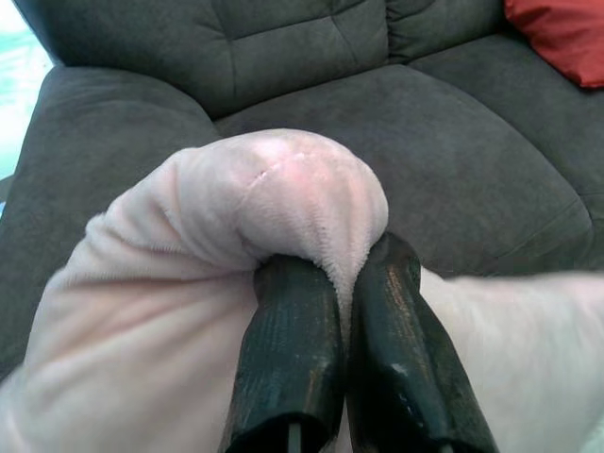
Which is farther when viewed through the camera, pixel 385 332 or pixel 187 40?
pixel 187 40

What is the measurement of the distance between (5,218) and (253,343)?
17.63 inches

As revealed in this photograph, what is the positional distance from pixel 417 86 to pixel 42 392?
76.1 centimetres

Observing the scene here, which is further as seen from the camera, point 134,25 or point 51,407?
point 134,25

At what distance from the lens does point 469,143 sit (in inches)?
23.26

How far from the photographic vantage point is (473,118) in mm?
640

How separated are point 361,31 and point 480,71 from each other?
10.12 inches

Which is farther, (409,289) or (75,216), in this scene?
(75,216)

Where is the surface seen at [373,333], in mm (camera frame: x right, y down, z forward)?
(11, 18, 61)

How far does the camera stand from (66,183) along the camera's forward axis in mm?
405

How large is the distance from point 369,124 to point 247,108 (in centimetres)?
25.7

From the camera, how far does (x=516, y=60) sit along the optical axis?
77.1cm

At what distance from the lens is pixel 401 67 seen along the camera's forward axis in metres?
0.837

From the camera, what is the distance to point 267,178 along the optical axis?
76 millimetres

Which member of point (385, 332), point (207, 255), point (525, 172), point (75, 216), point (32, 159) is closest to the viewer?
point (385, 332)

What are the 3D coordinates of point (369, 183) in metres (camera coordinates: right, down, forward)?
(0.015, -0.009, 0.086)

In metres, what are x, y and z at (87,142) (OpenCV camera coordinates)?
(-0.266, -0.099, 0.465)

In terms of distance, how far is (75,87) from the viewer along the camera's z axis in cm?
60.1

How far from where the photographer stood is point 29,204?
0.390 metres

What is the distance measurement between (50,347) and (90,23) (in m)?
0.662

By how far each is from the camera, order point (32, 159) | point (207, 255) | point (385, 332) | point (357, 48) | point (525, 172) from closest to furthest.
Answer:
point (385, 332) → point (207, 255) → point (32, 159) → point (525, 172) → point (357, 48)

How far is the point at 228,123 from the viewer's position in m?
0.728

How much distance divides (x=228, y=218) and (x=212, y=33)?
0.699 m
